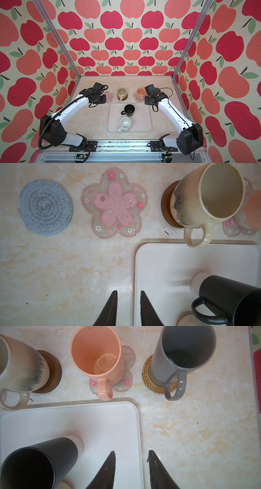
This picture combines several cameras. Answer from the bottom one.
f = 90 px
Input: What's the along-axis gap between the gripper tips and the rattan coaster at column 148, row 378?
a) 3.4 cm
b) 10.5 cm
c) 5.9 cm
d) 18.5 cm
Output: d
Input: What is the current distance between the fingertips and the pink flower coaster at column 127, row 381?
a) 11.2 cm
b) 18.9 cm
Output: b
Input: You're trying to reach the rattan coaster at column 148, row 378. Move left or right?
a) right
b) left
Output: a
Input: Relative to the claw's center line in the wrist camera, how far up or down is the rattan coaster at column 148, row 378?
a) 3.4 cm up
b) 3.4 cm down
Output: a
